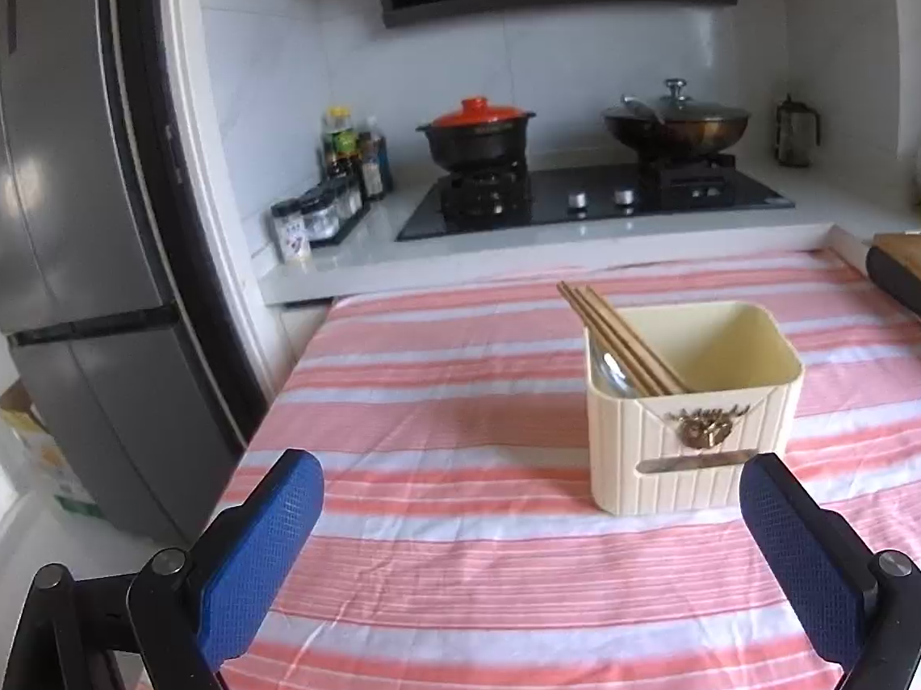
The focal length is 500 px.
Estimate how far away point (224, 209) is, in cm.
67.9
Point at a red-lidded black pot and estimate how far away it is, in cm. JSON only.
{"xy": [485, 135], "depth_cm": 90.9}
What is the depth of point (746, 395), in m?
0.307
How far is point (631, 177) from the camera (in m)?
1.073
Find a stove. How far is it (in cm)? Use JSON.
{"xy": [503, 196], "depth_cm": 97.2}
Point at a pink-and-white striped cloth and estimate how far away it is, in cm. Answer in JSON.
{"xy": [629, 670], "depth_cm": 25.4}
